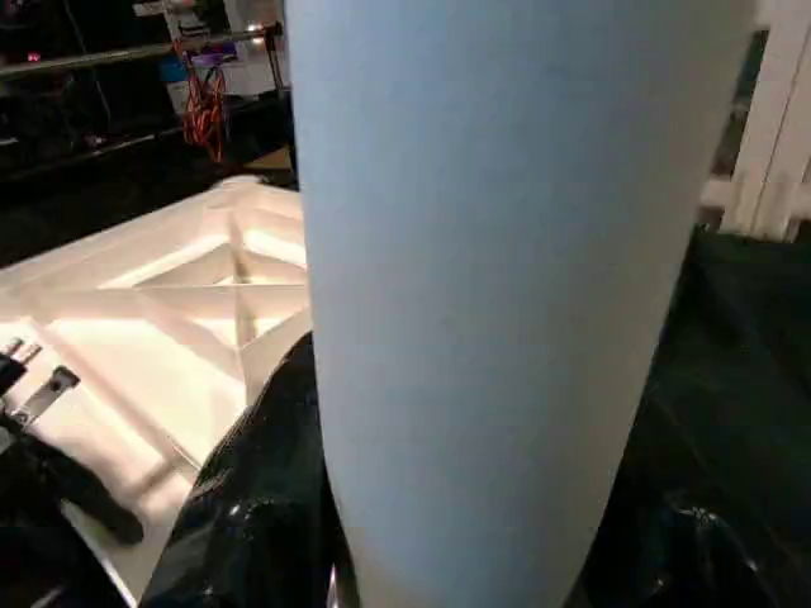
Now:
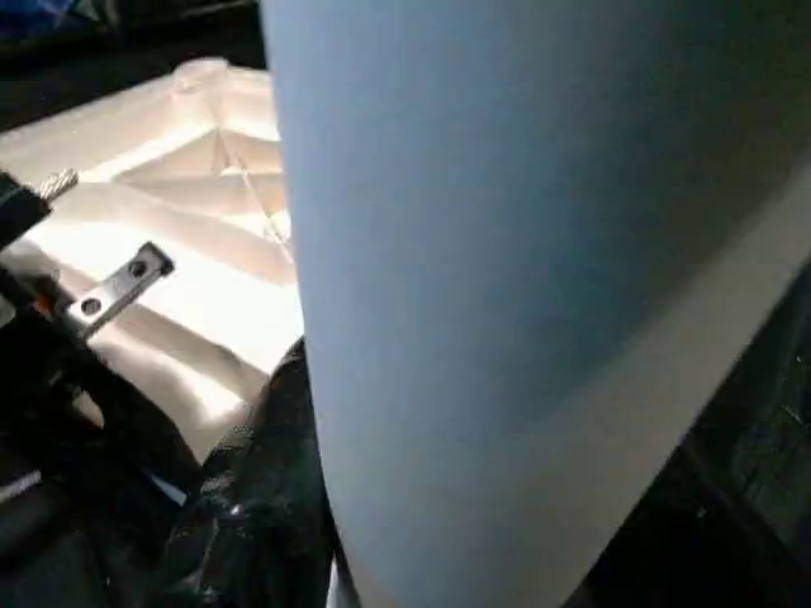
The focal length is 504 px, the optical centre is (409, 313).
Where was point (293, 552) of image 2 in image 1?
on the gripper
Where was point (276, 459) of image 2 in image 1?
on the gripper
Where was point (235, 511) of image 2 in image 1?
on the gripper
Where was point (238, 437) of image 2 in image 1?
on the gripper
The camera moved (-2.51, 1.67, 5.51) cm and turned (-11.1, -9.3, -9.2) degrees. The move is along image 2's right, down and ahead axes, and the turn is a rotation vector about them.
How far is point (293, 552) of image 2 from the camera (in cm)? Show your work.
In image 1: it moves with the camera, so can't triangulate
Depth by eye: about 6.3 cm
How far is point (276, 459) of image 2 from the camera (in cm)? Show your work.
In image 1: it moves with the camera, so can't triangulate
Depth by eye: about 6.5 cm
